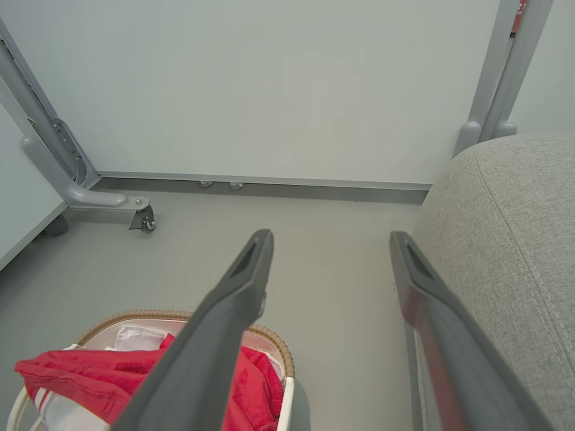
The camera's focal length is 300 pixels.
Query: Please estimate how far the surface at (450, 97) lies from the surface at (411, 119). Measure in mm.
Result: Roughly 82 millimeters.
Query: How far does the surface at (450, 97) lie from the point of view of this shot, in mm?
Result: Around 565 millimeters.
Query: How much more distant from the viewpoint is the surface at (350, 165) than the surface at (179, 23), in mm?
Result: Close to 106 millimeters.
Query: So how far away from us is the surface at (109, 355) in this picture, in mm?
Result: Looks like 387 millimeters.
Query: How far away from the viewer does the surface at (356, 401) sit, in mm?
Result: About 436 millimeters.
